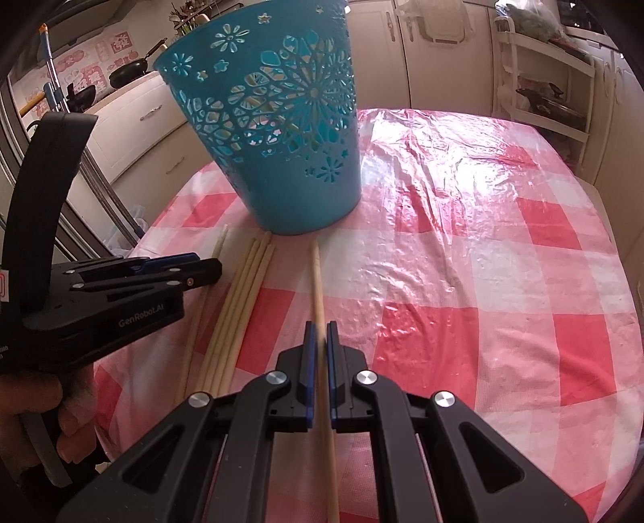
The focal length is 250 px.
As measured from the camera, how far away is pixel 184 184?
1.16 meters

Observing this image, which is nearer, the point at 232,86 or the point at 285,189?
the point at 232,86

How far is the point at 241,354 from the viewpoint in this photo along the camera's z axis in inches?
5.33

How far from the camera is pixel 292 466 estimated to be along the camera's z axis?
90 millimetres

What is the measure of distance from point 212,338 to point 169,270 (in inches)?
2.00

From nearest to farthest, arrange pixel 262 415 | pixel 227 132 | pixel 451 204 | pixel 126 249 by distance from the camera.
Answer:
pixel 262 415 → pixel 227 132 → pixel 451 204 → pixel 126 249

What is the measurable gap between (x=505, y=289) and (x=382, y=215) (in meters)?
0.10

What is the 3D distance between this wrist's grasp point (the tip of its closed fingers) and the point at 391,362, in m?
0.04

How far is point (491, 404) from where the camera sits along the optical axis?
8.4 cm

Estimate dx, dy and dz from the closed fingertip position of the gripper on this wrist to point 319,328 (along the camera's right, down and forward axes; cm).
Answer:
(-0.2, -0.4, 0.5)

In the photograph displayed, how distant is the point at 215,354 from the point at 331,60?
184 millimetres

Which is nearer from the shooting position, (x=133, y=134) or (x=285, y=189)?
(x=285, y=189)

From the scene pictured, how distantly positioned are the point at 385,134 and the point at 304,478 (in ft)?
1.09

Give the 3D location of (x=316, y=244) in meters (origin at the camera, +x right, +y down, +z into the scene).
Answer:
(-0.004, -0.018, 0.177)

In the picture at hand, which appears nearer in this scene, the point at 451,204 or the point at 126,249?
the point at 451,204

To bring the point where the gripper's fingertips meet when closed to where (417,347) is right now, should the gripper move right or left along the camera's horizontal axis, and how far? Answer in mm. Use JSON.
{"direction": "right", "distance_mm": 48}

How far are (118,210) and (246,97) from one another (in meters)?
0.63

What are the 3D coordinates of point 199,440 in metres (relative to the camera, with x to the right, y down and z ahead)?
(-0.034, 0.047, 0.050)

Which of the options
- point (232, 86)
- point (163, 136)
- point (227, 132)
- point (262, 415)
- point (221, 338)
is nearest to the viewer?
point (262, 415)

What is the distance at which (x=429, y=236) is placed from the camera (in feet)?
0.52

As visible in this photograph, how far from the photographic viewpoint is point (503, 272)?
12.6cm

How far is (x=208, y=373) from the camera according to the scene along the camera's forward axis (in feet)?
0.42

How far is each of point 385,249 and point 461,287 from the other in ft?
0.18

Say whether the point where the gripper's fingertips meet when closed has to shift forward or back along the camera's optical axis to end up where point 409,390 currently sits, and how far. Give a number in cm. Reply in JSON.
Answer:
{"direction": "back", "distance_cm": 2.7}

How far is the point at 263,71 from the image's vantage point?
0.09 meters

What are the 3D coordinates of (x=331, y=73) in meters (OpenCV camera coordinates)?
(0.006, -0.108, 0.105)

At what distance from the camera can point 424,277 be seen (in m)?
0.14
